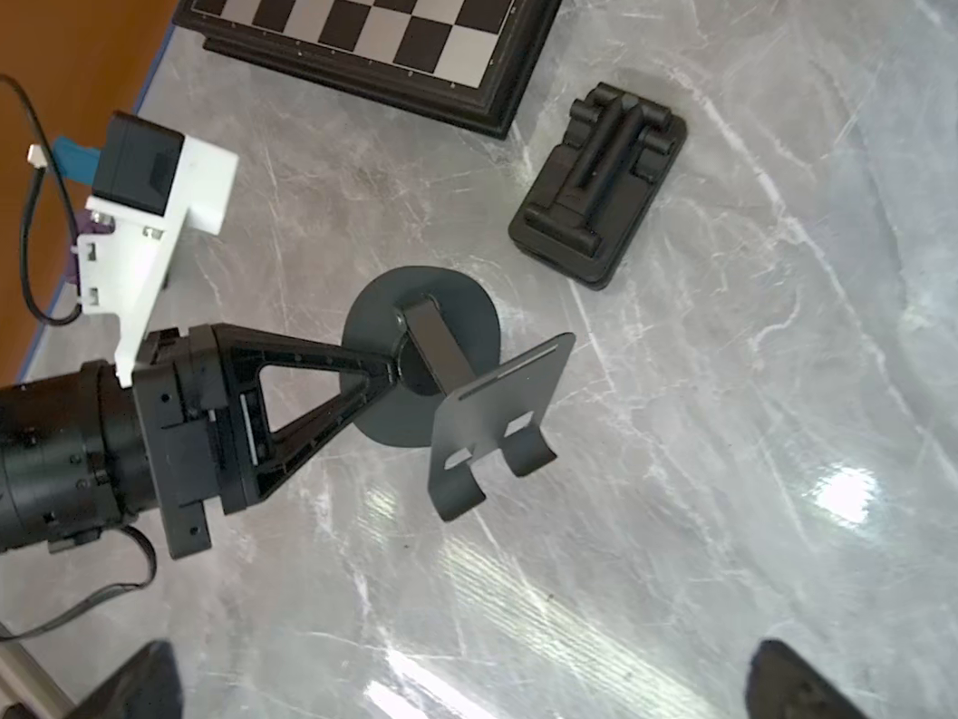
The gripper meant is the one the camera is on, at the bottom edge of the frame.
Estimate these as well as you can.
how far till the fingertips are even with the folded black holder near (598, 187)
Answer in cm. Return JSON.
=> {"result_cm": 30.4}
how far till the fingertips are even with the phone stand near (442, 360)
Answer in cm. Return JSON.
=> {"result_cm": 16.7}
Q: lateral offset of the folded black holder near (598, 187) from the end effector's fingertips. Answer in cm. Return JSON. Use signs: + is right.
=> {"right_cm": 7.8}
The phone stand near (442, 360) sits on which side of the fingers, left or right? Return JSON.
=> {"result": "left"}
